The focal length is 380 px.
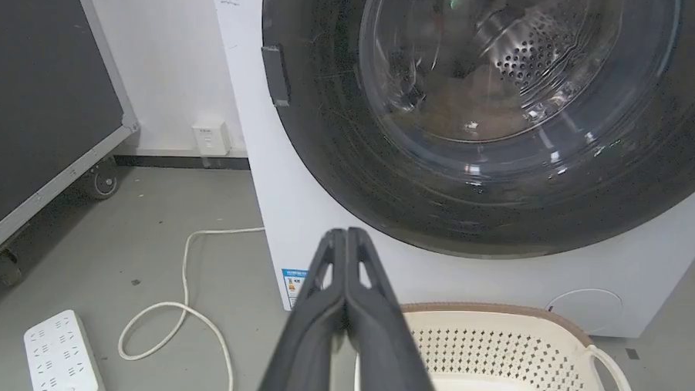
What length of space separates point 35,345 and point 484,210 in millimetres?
831

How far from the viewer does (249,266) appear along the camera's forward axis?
2.787ft

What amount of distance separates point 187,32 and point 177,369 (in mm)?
838

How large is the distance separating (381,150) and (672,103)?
0.974 feet

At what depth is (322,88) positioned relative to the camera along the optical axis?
16.49 inches

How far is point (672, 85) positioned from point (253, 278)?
751 mm

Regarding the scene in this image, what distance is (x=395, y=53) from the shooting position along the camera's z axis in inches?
17.36

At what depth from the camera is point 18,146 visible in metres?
0.807

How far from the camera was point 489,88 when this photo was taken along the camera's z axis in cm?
44.9

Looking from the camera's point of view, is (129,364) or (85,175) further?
(85,175)

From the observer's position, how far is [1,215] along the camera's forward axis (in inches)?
30.25

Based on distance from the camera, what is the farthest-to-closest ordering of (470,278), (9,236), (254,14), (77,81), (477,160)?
(77,81), (9,236), (470,278), (477,160), (254,14)

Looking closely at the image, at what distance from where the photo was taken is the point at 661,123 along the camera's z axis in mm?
365

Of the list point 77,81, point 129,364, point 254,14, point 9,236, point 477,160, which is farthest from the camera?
point 77,81

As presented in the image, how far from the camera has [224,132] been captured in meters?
1.157

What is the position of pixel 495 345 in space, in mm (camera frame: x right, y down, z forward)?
(224, 228, 553)

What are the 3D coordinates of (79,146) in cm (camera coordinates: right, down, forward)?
(-69.7, -12.8, 97.7)

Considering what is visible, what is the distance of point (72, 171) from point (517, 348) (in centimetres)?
108.1

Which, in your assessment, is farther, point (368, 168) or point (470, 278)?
point (470, 278)

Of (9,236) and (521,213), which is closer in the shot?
(521,213)

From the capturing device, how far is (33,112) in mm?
843

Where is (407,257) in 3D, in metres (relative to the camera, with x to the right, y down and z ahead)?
(0.092, 0.096, 0.567)

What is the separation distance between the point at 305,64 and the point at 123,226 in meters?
0.873
